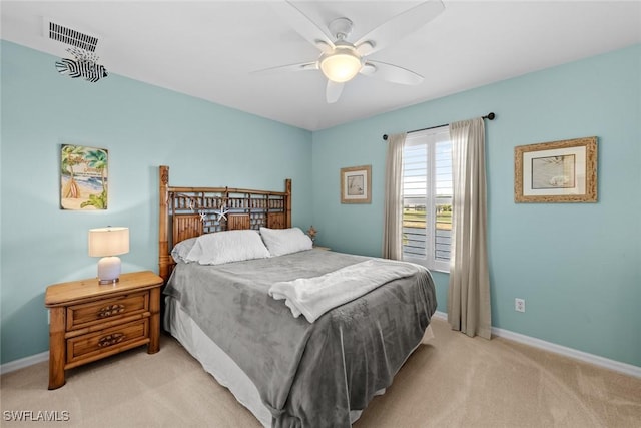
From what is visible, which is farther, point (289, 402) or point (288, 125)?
point (288, 125)

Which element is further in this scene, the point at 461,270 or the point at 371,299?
the point at 461,270

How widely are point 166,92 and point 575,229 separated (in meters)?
4.26

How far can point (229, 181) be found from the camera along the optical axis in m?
3.56

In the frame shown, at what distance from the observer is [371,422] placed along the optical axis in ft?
5.53

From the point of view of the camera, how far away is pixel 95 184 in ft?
8.27

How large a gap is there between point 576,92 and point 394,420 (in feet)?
10.0

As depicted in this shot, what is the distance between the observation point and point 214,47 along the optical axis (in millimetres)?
2205

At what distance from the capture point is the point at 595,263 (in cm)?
234

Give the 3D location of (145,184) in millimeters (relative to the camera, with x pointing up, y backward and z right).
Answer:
(304, -2844, -1830)

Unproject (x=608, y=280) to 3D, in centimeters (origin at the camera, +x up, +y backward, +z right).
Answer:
(-56, -229, 243)

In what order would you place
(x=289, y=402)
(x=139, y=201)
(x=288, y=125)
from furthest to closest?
(x=288, y=125) > (x=139, y=201) > (x=289, y=402)

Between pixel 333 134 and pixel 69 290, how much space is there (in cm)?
363

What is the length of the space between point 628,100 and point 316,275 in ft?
9.53

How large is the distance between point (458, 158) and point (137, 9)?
3070 millimetres

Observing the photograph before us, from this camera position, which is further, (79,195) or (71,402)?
(79,195)

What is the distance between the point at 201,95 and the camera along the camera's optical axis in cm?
319

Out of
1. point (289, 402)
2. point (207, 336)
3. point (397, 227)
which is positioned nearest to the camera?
point (289, 402)

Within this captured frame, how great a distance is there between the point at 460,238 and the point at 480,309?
0.75m

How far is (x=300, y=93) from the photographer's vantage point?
122 inches

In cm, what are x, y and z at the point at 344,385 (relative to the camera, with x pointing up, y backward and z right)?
(-90, -142, 12)

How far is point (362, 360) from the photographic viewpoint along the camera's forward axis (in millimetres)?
1594

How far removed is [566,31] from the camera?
199 cm
